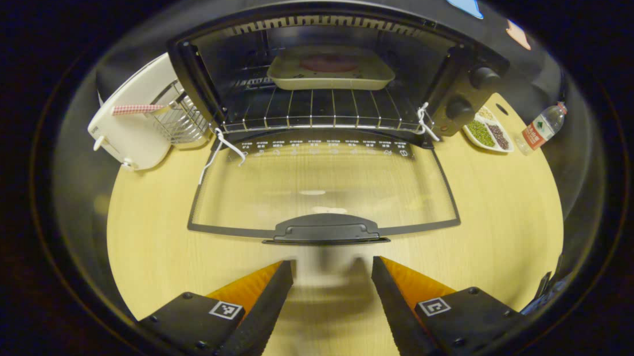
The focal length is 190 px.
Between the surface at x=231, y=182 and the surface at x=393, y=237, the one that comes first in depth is the surface at x=393, y=237.
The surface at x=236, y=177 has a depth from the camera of 0.216 m.
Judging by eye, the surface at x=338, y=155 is 0.223 m from the camera.
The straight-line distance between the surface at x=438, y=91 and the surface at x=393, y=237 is 0.190 m.
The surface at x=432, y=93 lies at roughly 0.151 m from the camera.
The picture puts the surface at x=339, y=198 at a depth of 0.197 m.
